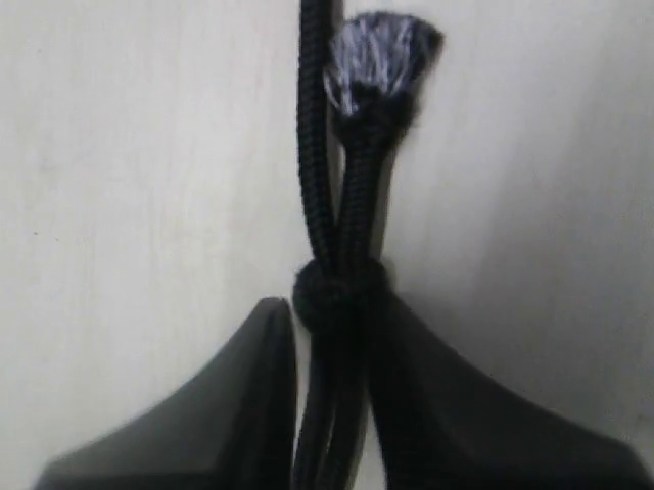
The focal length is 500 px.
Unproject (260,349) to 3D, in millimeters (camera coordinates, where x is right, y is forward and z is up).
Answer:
(-12, 90, -23)

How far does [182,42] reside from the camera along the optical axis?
0.424 feet

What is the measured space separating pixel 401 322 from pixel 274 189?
5.0cm

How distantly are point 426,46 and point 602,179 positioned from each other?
4.3 cm

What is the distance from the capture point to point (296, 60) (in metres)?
0.117

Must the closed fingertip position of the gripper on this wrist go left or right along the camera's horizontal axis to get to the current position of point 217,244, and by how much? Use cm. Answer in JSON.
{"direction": "left", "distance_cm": 3.2}

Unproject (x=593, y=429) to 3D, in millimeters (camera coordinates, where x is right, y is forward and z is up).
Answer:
(58, 109, -45)

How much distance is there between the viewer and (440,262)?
0.378 feet

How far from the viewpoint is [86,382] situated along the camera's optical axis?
182 millimetres

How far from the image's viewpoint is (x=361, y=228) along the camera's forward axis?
0.366 feet

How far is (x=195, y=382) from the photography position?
0.261 feet

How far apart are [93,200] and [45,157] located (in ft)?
0.073

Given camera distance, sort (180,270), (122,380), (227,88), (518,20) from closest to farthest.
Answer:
(518,20), (227,88), (180,270), (122,380)

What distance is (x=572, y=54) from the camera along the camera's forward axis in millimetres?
95

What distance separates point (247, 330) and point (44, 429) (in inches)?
6.06

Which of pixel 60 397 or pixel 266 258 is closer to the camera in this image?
pixel 266 258

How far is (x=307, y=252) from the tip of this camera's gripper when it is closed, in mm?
27

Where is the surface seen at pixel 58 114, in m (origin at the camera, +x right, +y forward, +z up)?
(-0.081, 0.154, 0.033)

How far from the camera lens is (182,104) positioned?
0.134m

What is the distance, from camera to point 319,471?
123mm

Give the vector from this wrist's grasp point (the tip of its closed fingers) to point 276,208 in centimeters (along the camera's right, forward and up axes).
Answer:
(-1.4, 1.0, 3.5)

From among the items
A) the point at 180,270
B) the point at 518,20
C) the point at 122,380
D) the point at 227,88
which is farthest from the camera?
the point at 122,380

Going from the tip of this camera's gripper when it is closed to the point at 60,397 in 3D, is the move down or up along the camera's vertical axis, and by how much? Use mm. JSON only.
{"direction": "down", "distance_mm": 34}

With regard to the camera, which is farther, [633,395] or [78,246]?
[78,246]

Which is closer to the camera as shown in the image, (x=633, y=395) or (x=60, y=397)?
(x=633, y=395)

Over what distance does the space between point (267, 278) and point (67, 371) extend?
100 millimetres
